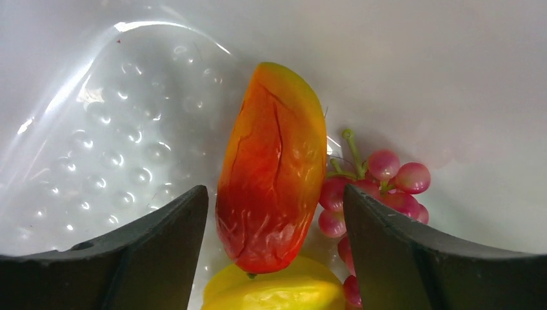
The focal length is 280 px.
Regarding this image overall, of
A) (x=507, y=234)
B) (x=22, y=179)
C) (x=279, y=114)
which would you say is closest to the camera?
(x=279, y=114)

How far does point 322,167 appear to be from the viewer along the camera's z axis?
137 millimetres

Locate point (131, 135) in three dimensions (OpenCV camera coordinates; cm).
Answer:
(-8.4, -1.1, 15.9)

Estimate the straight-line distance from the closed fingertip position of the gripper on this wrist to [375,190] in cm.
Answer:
5.9

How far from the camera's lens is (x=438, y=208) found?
213mm

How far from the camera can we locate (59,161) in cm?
15.6

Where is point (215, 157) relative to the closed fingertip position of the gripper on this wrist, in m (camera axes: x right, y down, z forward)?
(-0.036, -0.018, 0.021)

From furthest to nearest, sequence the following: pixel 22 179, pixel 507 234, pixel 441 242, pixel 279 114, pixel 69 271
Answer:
pixel 507 234
pixel 22 179
pixel 279 114
pixel 441 242
pixel 69 271

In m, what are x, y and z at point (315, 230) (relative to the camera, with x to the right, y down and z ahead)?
(0.025, 0.050, 0.188)

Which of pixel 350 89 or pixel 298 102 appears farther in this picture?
pixel 350 89

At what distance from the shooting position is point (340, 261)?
0.635ft

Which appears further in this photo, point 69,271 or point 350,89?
point 350,89

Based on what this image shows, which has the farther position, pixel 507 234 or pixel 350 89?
pixel 507 234

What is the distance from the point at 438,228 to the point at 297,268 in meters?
0.127

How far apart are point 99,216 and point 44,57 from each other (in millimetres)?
93

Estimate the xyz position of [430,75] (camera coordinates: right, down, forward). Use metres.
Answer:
(0.098, -0.051, 0.179)

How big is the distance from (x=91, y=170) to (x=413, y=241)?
16.9 cm

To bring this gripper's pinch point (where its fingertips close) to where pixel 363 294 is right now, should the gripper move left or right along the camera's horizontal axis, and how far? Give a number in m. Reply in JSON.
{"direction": "right", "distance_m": 0.037}

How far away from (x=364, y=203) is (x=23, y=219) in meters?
0.192

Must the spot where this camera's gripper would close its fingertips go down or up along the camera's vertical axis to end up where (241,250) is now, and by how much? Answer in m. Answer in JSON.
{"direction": "down", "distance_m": 0.030}

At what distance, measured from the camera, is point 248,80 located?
16.0cm

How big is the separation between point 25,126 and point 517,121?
0.313 meters

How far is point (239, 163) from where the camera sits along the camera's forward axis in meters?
0.137

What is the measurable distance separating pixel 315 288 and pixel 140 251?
11.2 cm

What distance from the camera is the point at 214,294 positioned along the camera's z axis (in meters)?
0.159

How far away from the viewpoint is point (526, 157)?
0.696ft

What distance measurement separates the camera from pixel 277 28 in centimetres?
15.5
